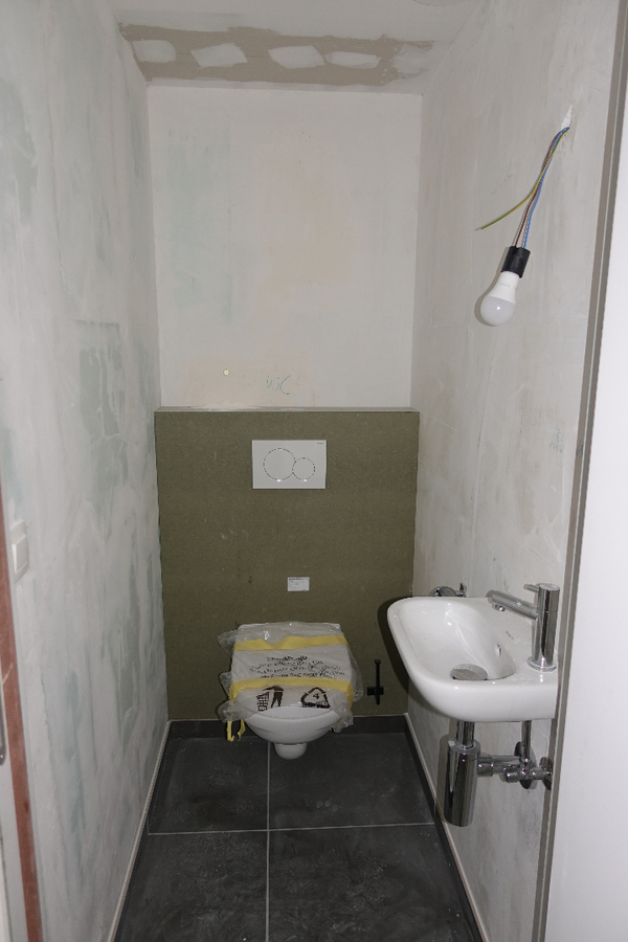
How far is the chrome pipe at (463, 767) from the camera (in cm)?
118.7
